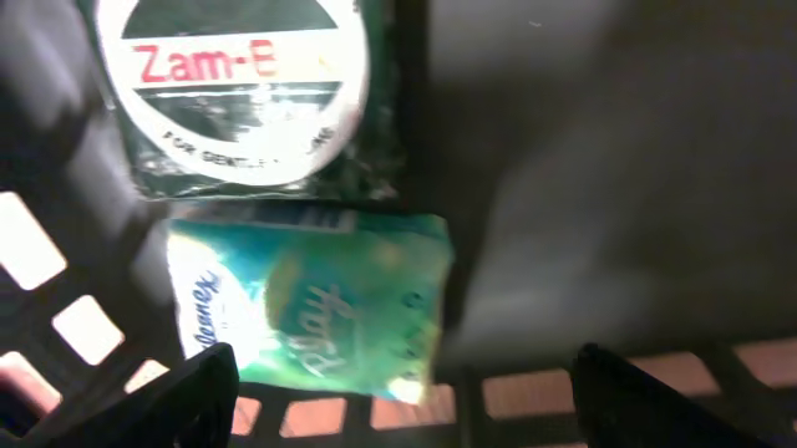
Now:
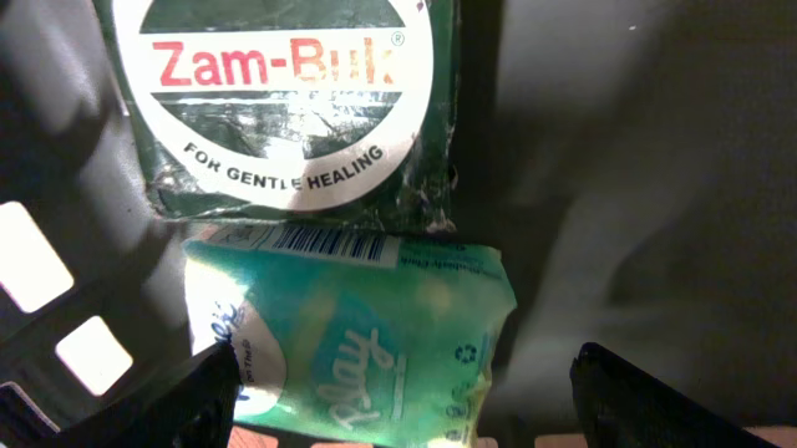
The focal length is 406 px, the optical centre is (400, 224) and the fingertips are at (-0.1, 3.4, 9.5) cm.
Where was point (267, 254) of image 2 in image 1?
[241, 227]
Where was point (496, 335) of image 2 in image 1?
[440, 286]
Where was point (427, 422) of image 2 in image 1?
[386, 366]
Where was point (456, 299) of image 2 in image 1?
[403, 256]
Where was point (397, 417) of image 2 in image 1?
[360, 362]
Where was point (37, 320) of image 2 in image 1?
[34, 298]
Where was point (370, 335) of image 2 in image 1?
[330, 290]
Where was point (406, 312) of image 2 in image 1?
[361, 269]
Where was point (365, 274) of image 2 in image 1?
[326, 239]
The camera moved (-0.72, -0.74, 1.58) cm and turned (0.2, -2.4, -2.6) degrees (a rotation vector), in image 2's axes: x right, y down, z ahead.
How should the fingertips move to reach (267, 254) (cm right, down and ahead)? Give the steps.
Same point in image 1: (241, 227)
Lens distortion: small
Corrected for the turn = (241, 227) rotated by (-0.2, 2.4, 2.6) degrees = (260, 222)
Disparity in y = 222 - 254 = -32 px
Pixels from centre = 222 - 224 = -2 px
Depth = (focal length · move down - pixels from centre · move ahead) / disparity = (406 · (-0.74) - (-2) · 1.58) / (-32) = (-300.44 - (-3.16)) / (-32) = -297.28 / (-32) = 9.3 cm
Right of the camera = (x - centre x) · depth / focal length = (267 - 400) · 9.3 / 406 = -3.0 cm
Down from the camera = (y - centre y) · depth / focal length = (254 - 224) · 9.3 / 406 = 0.7 cm
Offset = (right, down, depth) - fingertips = (-3.0, 0.7, 9.3) - (-0.1, 3.4, 9.5) = (-2.9, -2.7, -0.2) cm
If I closed now, would that point be between the fingertips? no
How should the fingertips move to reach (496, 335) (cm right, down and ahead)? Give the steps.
Same point in image 1: (440, 286)
Lens distortion: small
Corrected for the turn = (440, 286) rotated by (-0.2, 2.4, 2.6) degrees = (454, 290)
Disparity in y = 290 - 335 = -45 px
Pixels from centre = 290 - 224 = 66 px
Depth = (focal length · move down - pixels from centre · move ahead) / disparity = (406 · (-0.74) - 66 · 1.58) / (-45) = (-300.44 - 104.28) / (-45) = -404.72 / (-45) = 9.0 cm
Right of the camera = (x - centre x) · depth / focal length = (496 - 400) · 9.0 / 406 = 2.1 cm
Down from the camera = (y - centre y) · depth / focal length = (335 - 224) · 9.0 / 406 = 2.5 cm
Offset = (right, down, depth) - fingertips = (2.1, 2.5, 9.0) - (-0.1, 3.4, 9.5) = (2.2, -0.9, -0.5) cm
If I closed now, would that point be between the fingertips? maybe
